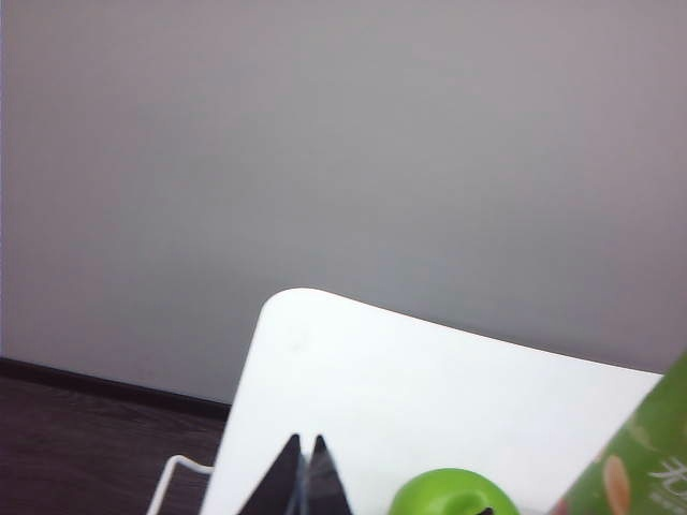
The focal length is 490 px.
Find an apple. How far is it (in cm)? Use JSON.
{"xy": [444, 490], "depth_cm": 27.0}
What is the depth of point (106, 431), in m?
1.09
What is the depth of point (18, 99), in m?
0.74
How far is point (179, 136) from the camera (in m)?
0.76
